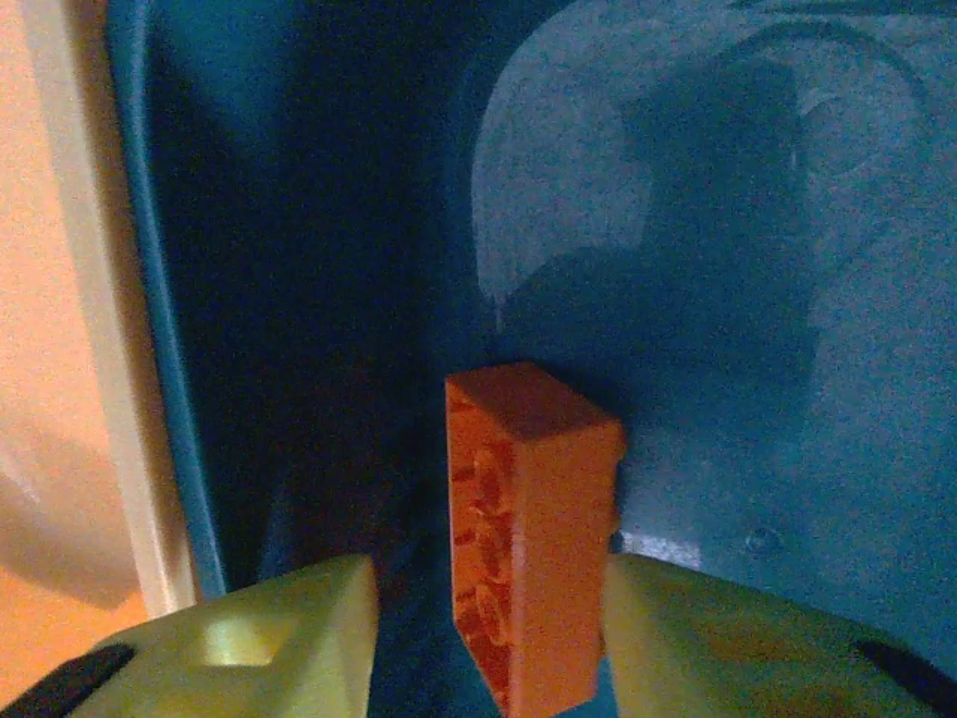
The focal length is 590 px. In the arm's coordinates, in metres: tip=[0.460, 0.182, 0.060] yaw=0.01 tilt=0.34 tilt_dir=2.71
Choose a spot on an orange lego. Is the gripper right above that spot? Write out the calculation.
Orange lego: at (536, 509)
Spot straight below the gripper: (503, 552)
Gap right in the picture ~ 0.006 m
Gap up in the picture ~ 0.010 m
Picture right, in the arm's axes = (cos(yaw), sin(yaw)) = (cos(0.01), sin(0.01)) = (1.000, 0.010)
Picture up, in the arm's axes = (-sin(yaw), cos(yaw)) = (-0.010, 1.000)
Move = gap right * picture right + gap up * picture up = 0.006 * (1.000, 0.010) + 0.010 * (-0.010, 1.000) = (0.006, 0.010) m
Goal = tip + move = (0.460, 0.182) + (0.006, 0.010) = (0.466, 0.192) m
Distance to move = sqrt(0.006**2 + 0.010**2) = 0.012 m
Lined up (within 0.02 m)? 0.012 < 0.02, so yes
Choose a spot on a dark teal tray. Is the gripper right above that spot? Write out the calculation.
Dark teal tray: at (748, 268)
Spot straight below the gripper: (503, 552)
Gap right in the picture ~ 0.036 m
Gap up in the picture ~ 0.046 m
Picture right, in the arm's axes = (cos(yaw), sin(yaw)) = (cos(0.01), sin(0.01)) = (1.000, 0.010)
Picture up, in the arm's axes = (-sin(yaw), cos(yaw)) = (-0.010, 1.000)
Move = gap right * picture right + gap up * picture up = 0.036 * (1.000, 0.010) + 0.046 * (-0.010, 1.000) = (0.036, 0.046) m
Goal = tip + move = (0.460, 0.182) + (0.036, 0.046) = (0.496, 0.228) m
Distance to move = sqrt(0.036**2 + 0.046**2) = 0.058 m
Lined up (within 0.02 m)? 0.058 >= 0.02, so no
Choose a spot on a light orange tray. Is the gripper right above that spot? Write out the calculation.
Light orange tray: at (38, 374)
Spot straight below the gripper: (503, 552)
Gap right in the picture ~ -0.156 m
Gap up in the picture ~ 0.007 m
Picture right, in the arm's axes = (cos(yaw), sin(yaw)) = (cos(0.01), sin(0.01)) = (1.000, 0.010)
Picture up, in the arm's axes = (-sin(yaw), cos(yaw)) = (-0.010, 1.000)
Move = gap right * picture right + gap up * picture up = -0.156 * (1.000, 0.010) + 0.007 * (-0.010, 1.000) = (-0.156, 0.005) m
Goal = tip + move = (0.460, 0.182) + (-0.156, 0.005) = (0.304, 0.187) m
Distance to move = sqrt((-0.156)**2 + 0.005**2) = 0.156 m
Lined up (within 0.02 m)? 0.156 >= 0.02, so no
